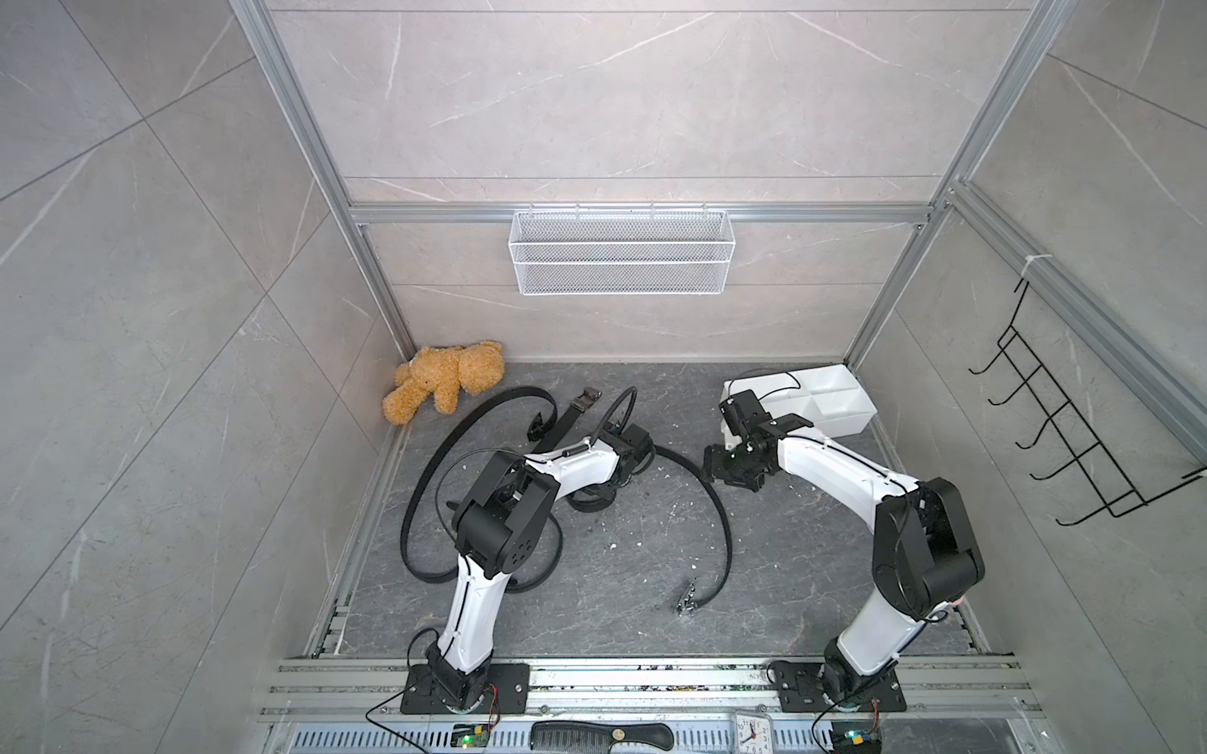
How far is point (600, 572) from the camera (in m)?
0.878
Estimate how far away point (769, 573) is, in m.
0.878
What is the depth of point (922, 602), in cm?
46.8
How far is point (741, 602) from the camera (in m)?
0.846
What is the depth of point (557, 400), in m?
1.143
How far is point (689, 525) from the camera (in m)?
0.943
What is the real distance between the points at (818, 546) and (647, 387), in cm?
52.7
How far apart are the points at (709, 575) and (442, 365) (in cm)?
75.1
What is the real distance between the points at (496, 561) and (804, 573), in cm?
62.7
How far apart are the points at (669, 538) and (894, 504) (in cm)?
50.4
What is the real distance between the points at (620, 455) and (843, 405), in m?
0.685
